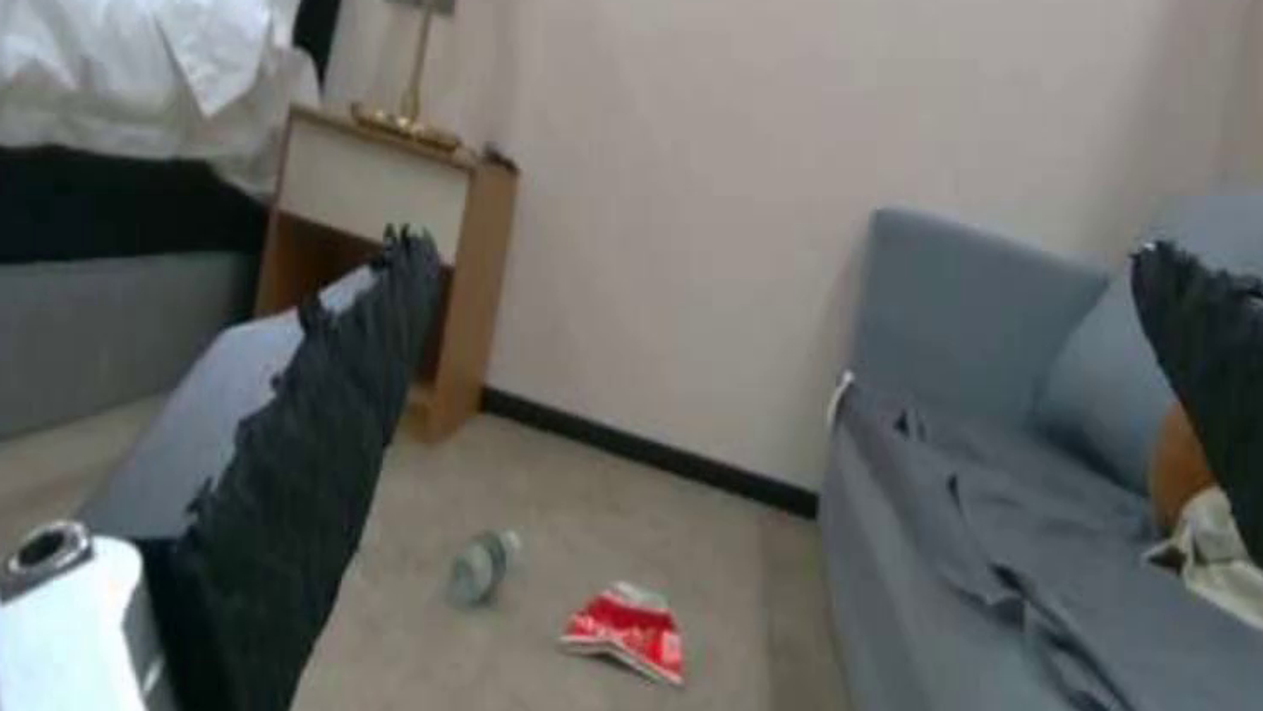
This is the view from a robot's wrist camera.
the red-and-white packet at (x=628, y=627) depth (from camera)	1.163 metres
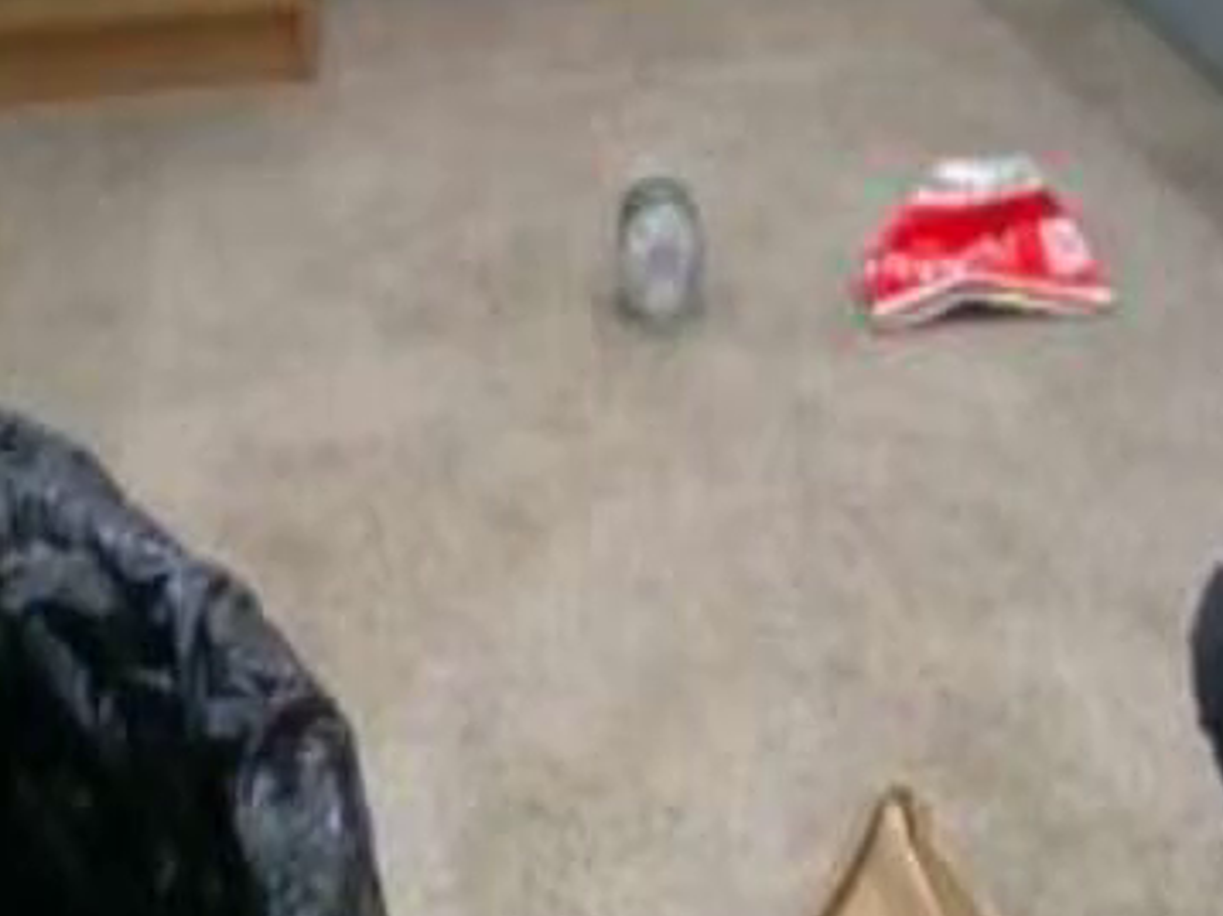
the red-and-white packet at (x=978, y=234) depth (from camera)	1.165 metres
